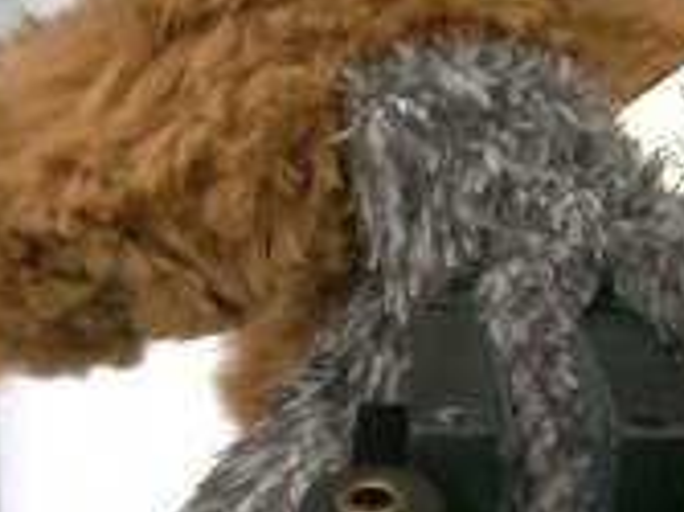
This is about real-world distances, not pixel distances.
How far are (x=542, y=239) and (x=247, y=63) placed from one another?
0.176 feet

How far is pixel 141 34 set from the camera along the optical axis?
132 mm

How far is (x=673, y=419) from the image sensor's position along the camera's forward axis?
7.3 centimetres

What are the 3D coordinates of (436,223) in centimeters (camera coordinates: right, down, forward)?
(1.1, -0.4, 10.5)

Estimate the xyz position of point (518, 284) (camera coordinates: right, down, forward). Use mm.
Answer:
(20, 3, 97)

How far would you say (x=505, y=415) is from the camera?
79mm

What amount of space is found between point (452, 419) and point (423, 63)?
59 mm

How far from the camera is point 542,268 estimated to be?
98mm

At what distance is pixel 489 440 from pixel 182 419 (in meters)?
0.169

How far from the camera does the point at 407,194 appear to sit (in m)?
0.107

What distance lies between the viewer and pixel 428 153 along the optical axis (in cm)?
10.8

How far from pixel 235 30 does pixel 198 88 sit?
0.034 ft

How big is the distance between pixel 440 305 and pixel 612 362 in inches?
0.86

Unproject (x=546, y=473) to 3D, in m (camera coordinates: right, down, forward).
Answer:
(0.019, 0.020, 0.079)

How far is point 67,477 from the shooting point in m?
0.230

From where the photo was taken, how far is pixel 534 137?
0.109m

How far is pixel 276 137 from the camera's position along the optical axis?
125mm
